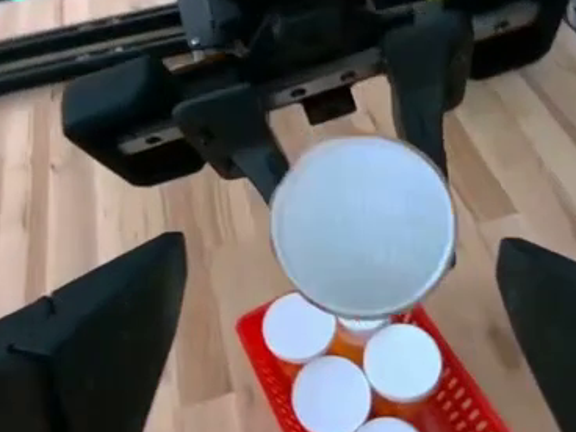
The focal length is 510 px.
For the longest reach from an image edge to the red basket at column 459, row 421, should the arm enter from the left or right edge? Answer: Left
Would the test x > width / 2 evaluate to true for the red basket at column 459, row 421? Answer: Yes
